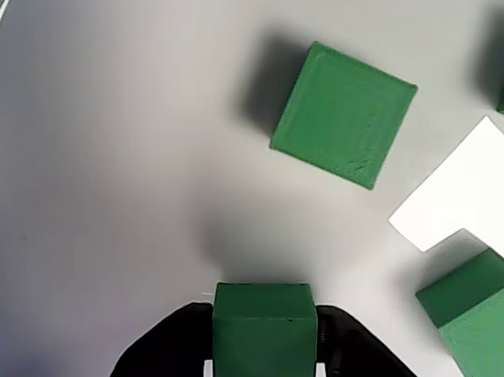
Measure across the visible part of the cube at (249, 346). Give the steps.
Actual size ≈ 2.1 cm
Endpoints: (213, 346), (316, 346)
Apparent size = 316 - 213 = 103 px
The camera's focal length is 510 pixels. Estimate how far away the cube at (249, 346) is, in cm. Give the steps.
Distance = focal length · actual size / apparent size = 510 · 2.1 / 103 = 10.4 cm
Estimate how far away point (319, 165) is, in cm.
9.0
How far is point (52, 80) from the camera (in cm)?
10.4
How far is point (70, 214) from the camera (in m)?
0.11
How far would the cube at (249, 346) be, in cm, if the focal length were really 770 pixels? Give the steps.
Distance = focal length · actual size / apparent size = 770 · 2.1 / 103 = 15.7 cm
